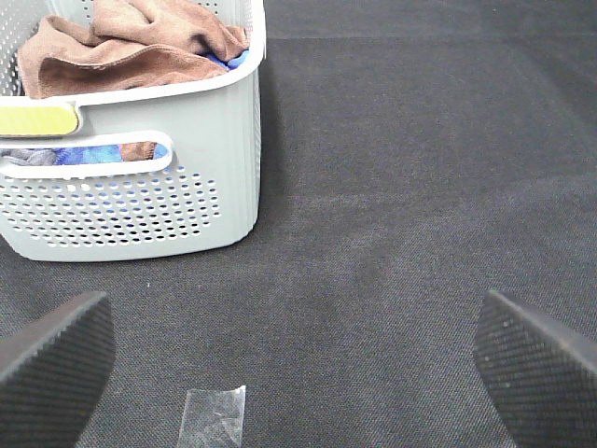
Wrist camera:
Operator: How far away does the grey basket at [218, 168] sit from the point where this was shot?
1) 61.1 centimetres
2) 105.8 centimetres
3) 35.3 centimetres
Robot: 3
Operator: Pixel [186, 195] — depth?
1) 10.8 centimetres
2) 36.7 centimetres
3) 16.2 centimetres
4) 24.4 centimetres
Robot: 2
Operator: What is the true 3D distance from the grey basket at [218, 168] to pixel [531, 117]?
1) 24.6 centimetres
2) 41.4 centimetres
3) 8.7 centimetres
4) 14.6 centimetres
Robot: 2
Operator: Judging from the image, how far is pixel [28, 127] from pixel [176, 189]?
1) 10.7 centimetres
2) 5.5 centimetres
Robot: 1
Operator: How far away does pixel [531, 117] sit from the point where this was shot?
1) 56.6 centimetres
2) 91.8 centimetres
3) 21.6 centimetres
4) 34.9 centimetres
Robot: 1
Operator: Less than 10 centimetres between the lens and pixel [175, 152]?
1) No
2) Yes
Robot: 1
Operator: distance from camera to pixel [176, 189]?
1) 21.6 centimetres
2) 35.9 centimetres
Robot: 2
